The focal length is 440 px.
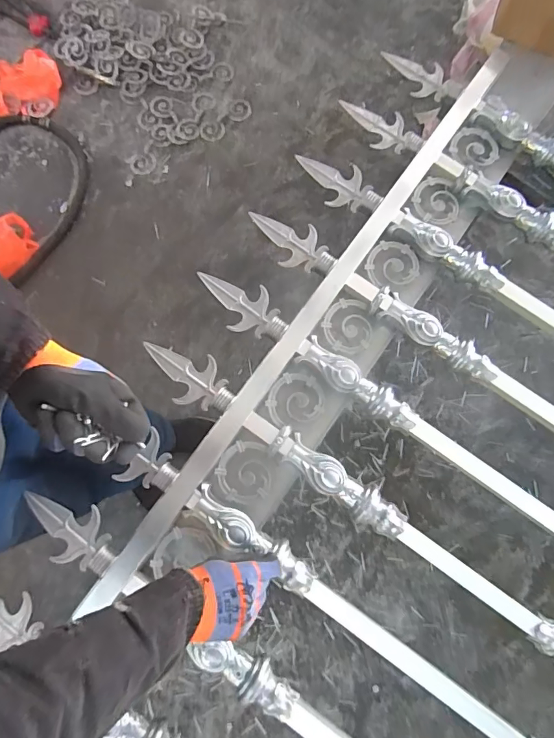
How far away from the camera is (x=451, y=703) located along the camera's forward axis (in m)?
0.58

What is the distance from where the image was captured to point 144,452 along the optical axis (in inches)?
26.01

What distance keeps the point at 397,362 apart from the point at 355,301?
0.71m

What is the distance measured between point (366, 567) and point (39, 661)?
40.06 inches

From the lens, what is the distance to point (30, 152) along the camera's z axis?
1483 mm

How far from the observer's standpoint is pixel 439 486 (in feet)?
4.21

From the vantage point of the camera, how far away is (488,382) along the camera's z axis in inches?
25.50

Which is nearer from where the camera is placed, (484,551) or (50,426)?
(50,426)

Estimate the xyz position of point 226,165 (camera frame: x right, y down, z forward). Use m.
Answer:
(-0.163, -0.689, 1.472)

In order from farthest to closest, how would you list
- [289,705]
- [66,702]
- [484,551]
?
[484,551] > [289,705] > [66,702]

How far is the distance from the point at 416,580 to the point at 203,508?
0.91 metres

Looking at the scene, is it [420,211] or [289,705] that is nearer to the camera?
[289,705]

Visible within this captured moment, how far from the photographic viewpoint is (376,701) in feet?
3.95

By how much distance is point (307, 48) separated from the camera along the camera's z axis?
156.1 centimetres

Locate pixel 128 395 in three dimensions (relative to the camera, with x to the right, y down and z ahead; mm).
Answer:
(-148, 25, 459)

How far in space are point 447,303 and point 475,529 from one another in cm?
67.9

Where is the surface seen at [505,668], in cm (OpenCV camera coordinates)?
(61.0, 78.8, 115.8)

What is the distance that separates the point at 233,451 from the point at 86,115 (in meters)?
1.39

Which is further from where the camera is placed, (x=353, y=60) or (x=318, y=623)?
(x=353, y=60)

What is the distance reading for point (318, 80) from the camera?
1.52m

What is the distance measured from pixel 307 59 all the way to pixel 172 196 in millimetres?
705

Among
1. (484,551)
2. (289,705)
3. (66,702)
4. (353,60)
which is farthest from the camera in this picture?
(353,60)

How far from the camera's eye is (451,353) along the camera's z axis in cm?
65.7
